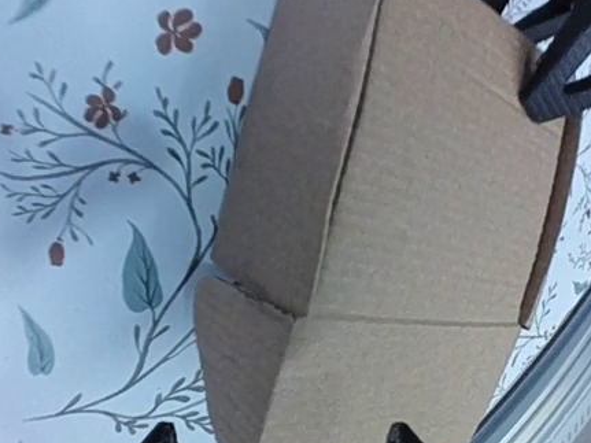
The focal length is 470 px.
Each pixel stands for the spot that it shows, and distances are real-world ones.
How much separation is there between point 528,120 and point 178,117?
0.120 metres

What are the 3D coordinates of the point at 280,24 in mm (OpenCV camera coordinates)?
(-5, -67, 149)

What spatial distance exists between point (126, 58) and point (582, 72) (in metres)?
0.279

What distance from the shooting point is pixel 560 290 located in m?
0.289

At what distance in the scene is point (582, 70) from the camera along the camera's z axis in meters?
0.261

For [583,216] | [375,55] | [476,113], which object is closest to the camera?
[375,55]

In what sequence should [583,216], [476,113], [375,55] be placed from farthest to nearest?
[583,216]
[476,113]
[375,55]

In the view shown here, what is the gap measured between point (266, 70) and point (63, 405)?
141 mm

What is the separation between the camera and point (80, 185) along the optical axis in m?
0.140

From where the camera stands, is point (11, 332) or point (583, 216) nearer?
point (11, 332)

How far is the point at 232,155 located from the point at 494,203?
0.298 feet

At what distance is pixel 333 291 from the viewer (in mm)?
118

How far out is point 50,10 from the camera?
4.85 inches

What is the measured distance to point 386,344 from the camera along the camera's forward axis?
13.2 cm

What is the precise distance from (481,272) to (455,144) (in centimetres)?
4.6

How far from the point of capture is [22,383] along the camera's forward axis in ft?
0.459

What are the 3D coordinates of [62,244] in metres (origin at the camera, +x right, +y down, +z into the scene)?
(-0.076, 0.008, 0.140)

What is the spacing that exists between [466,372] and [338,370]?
2.39 inches

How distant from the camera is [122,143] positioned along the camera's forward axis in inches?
5.64

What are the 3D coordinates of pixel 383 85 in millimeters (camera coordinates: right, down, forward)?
(22, -34, 113)

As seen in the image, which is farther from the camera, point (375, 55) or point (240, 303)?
point (240, 303)

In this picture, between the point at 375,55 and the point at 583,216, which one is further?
the point at 583,216

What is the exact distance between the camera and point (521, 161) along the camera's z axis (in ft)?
0.484
